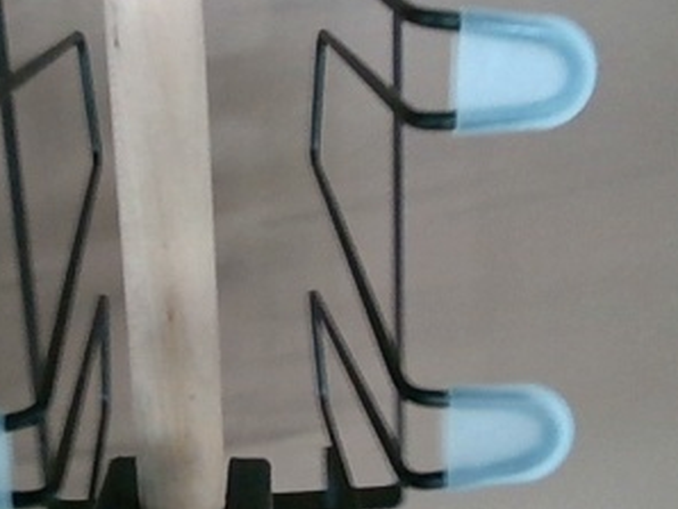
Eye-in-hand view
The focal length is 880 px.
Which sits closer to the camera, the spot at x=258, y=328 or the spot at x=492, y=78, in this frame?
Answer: spot at x=492, y=78
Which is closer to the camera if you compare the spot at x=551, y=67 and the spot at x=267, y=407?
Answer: spot at x=551, y=67
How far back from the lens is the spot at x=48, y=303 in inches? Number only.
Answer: 14.7
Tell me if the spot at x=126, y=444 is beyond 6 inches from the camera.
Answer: yes
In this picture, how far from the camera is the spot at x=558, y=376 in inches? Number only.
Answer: 17.5
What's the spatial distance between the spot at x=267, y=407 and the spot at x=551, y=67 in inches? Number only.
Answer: 11.8
